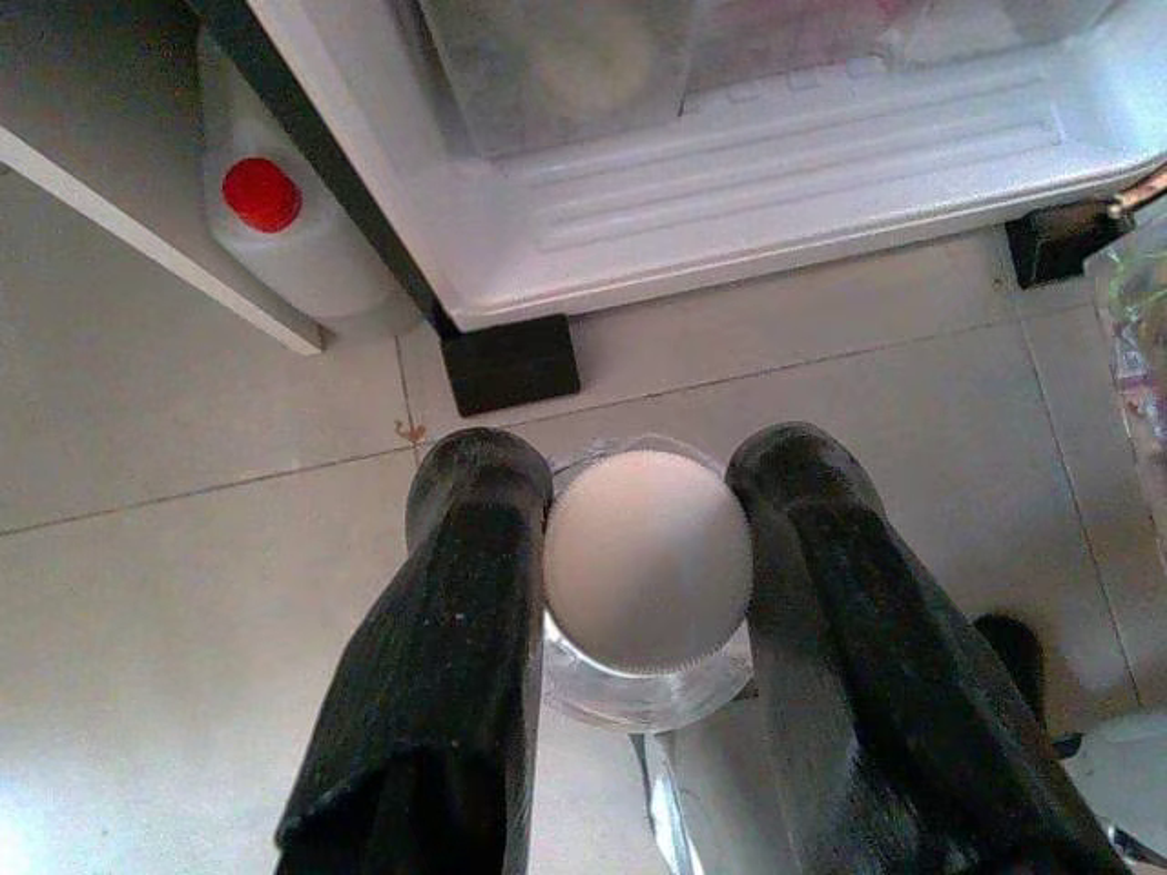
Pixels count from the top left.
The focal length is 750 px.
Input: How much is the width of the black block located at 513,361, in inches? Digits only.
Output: 2.7
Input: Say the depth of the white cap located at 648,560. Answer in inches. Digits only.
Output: 3.5
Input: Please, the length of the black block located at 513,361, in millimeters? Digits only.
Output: 108
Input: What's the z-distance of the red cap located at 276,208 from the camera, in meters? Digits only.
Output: 0.437
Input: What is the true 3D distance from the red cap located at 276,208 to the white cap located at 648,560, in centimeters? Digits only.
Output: 42.5
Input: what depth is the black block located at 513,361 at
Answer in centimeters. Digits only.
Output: 62.8
